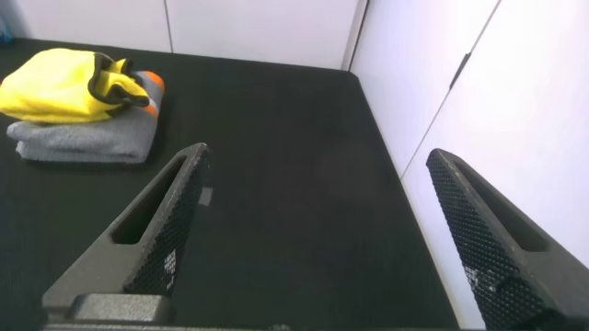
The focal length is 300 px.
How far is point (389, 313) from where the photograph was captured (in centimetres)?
33.6

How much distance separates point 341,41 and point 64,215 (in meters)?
0.67

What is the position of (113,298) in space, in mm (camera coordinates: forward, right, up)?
(63, -38, -28)

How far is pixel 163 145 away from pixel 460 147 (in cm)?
45.7

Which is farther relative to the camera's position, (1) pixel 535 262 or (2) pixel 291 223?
(2) pixel 291 223

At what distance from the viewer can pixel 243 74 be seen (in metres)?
0.74

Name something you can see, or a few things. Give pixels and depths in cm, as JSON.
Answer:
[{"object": "yellow towel", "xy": [63, 85], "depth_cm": 41.8}]

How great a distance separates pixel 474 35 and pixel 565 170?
19.7 centimetres

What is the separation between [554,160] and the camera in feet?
0.86

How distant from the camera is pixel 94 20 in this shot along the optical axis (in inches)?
25.93

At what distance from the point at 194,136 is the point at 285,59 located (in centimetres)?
34.8

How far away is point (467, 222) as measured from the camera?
0.314ft

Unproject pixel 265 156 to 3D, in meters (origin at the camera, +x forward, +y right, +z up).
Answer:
(0.529, -0.048, 0.022)

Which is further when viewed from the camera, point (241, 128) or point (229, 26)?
point (229, 26)

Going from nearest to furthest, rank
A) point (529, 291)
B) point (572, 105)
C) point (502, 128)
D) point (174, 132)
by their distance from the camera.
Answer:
point (529, 291) → point (572, 105) → point (502, 128) → point (174, 132)

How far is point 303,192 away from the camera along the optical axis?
0.47 metres

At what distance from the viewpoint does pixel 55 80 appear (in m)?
0.42

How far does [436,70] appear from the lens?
43.3 cm
